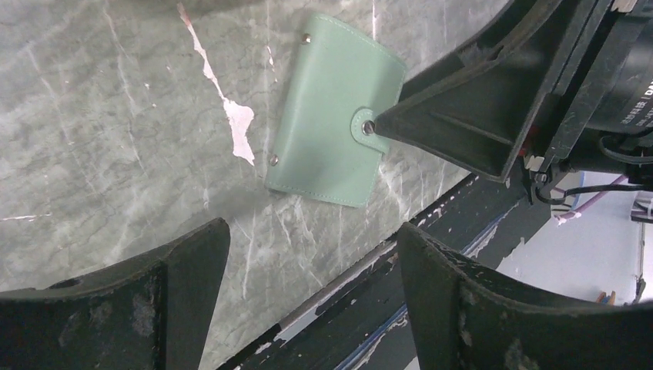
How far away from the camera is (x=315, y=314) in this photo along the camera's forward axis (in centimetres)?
23.4

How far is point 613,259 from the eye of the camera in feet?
1.92

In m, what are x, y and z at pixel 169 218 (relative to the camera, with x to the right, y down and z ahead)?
(-0.082, 0.016, 0.173)

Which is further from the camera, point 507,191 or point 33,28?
point 507,191

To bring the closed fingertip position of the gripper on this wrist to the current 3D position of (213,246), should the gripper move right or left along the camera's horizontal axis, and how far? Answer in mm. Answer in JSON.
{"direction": "left", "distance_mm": 37}

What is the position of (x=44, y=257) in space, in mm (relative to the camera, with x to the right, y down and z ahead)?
(-126, 32, 147)

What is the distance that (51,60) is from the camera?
139 millimetres

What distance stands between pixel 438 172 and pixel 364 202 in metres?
0.09

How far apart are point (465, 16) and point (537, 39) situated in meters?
0.16

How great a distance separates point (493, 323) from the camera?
0.210 ft

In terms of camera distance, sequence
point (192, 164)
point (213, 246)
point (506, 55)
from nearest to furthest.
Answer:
point (213, 246), point (506, 55), point (192, 164)

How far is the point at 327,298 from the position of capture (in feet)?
0.79

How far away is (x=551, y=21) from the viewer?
13.9 centimetres

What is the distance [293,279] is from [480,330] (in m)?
0.17

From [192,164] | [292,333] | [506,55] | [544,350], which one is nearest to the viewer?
[544,350]

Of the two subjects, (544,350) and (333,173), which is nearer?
(544,350)

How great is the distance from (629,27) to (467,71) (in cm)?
6.1

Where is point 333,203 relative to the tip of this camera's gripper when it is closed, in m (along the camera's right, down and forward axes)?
(0.011, -0.006, 0.081)

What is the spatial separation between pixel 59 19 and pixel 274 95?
3.98 inches

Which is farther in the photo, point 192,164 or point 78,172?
point 192,164

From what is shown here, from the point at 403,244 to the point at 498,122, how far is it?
0.09m

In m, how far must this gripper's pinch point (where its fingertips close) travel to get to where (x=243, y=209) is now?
0.06

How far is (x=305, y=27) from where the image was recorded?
0.20m

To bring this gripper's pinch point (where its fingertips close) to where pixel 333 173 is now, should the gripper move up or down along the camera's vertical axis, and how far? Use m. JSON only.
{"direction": "up", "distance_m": 0.026}

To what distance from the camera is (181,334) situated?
0.10 meters

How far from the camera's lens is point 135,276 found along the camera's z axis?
8.2 centimetres

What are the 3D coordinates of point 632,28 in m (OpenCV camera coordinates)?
(0.121, -0.062, 0.130)
